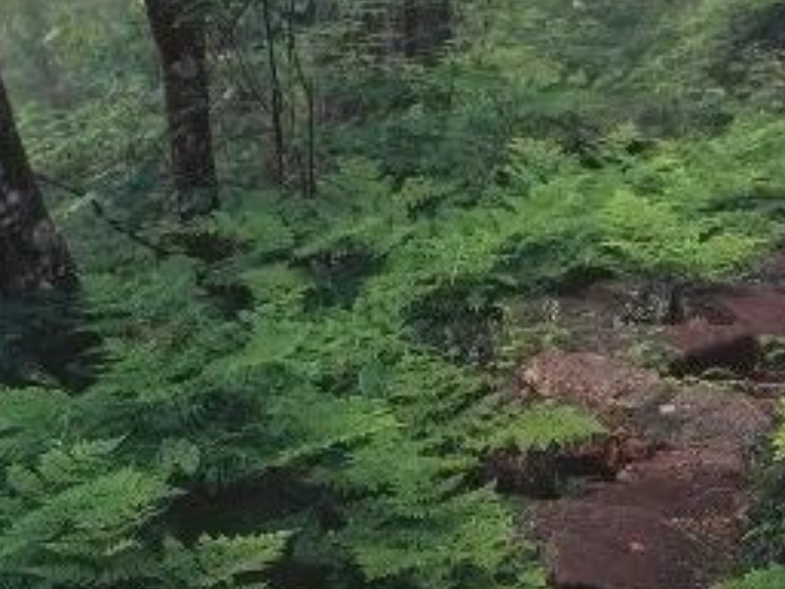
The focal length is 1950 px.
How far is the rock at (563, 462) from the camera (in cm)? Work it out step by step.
Opposite edges: (492, 477), (621, 452)
True size ≈ 36.8 cm
Apparent size = √((621 − 492)² + (477 − 452)²) = 131 px
Distance = focal length × true size / apparent size = 1950 × 36.8 / 131 = 547.8 cm
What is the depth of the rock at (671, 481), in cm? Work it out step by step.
Opposite edges: (612, 487), (746, 487)
True size ≈ 36.3 cm
Apparent size = 746 − 612 = 134 px
Distance = focal length × true size / apparent size = 1950 × 36.3 / 134 = 528.2 cm
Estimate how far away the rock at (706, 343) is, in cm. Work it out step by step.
Opposite edges: (664, 348), (761, 348)
True size ≈ 30.5 cm
Apparent size = 761 − 664 = 97 px
Distance = focal length × true size / apparent size = 1950 × 30.5 / 97 = 613.1 cm
